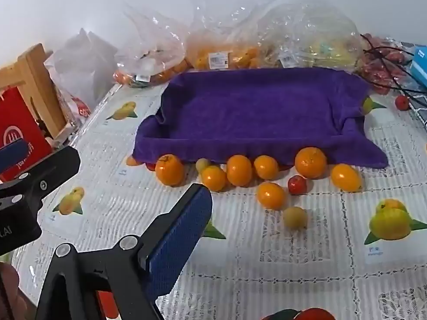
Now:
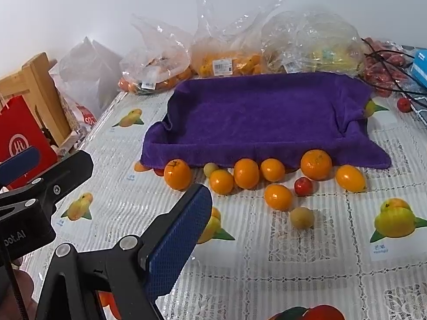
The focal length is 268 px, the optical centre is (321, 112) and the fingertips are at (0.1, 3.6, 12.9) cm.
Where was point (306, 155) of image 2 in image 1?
[301, 152]
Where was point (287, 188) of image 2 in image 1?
[280, 187]
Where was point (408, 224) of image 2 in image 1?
[404, 226]
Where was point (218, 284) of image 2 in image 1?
[209, 284]
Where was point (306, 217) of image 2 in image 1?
[299, 217]
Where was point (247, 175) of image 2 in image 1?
[239, 172]
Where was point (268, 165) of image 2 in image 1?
[261, 161]
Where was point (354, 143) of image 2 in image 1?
[350, 141]
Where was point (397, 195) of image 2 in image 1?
[393, 195]
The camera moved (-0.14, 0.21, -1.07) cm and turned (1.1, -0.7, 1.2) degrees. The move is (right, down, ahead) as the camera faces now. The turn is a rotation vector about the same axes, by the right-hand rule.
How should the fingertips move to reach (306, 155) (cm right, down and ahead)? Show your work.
In image 1: (301, 152)
Lens distortion: small
Corrected for the turn = (301, 152) rotated by (-1.1, 0.7, -1.2) degrees = (305, 158)
Shift in y = 158 - 155 = 3 px, too small to triangulate
Estimated depth ≈ 36.3 cm
Right of the camera = (x - centre x) · depth / focal length = (306 - 321) · 36.3 / 268 = -2.0 cm
Down from the camera = (y - centre y) · depth / focal length = (155 - 112) · 36.3 / 268 = 5.8 cm
From the fingertips = (right, down, depth) - fingertips = (-2.0, 5.8, 36.3) - (0.1, 3.6, 12.9) = (-2.1, 2.2, 23.4) cm
Is that point where the fingertips would close? no
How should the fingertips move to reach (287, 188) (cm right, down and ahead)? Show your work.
In image 1: (280, 187)
Lens distortion: small
Corrected for the turn = (280, 187) rotated by (-1.1, 0.7, -1.2) degrees = (285, 193)
Shift in y = 193 - 188 = 5 px, too small to triangulate
Estimated depth ≈ 32.5 cm
Right of the camera ≈ -4.2 cm
Down from the camera ≈ 9.6 cm
From the fingertips = (right, down, depth) - fingertips = (-4.2, 9.6, 32.5) - (0.1, 3.6, 12.9) = (-4.3, 6.0, 19.6) cm
Is that point where the fingertips would close? no
